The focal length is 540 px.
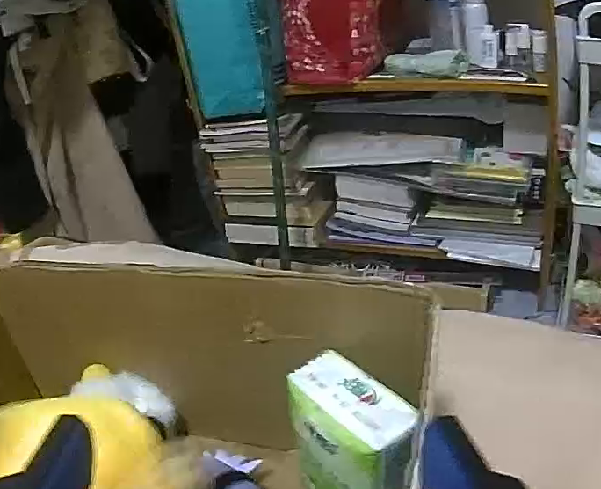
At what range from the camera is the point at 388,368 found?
0.736 feet

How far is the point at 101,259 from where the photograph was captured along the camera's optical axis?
0.51 meters

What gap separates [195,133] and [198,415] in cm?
98.1

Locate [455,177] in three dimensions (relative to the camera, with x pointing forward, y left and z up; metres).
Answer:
(0.950, -0.280, 0.123)

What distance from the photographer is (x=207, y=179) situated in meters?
1.14

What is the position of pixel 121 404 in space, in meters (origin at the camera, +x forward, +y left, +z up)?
(0.197, 0.069, -0.062)

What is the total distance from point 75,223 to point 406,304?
1.11m

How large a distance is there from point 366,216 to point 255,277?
0.85 m

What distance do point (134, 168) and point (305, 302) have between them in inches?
41.99

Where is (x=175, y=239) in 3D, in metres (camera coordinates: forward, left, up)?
(1.276, 0.298, 0.013)

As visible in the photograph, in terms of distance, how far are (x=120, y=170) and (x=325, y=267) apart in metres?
0.48

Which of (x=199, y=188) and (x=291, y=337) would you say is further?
(x=199, y=188)

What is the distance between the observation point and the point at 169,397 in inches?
10.73

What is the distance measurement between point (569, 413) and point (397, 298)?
14.8cm

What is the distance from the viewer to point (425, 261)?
105.8cm

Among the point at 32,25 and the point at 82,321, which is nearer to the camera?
the point at 82,321

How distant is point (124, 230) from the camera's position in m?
1.15

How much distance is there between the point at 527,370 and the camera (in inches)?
11.99

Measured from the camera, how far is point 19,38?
0.92 m

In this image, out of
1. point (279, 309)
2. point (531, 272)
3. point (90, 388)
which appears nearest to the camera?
point (279, 309)

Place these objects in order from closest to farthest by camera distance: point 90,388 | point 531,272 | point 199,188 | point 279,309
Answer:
point 279,309 → point 90,388 → point 531,272 → point 199,188

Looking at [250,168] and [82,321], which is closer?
[82,321]

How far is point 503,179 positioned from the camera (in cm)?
91.3
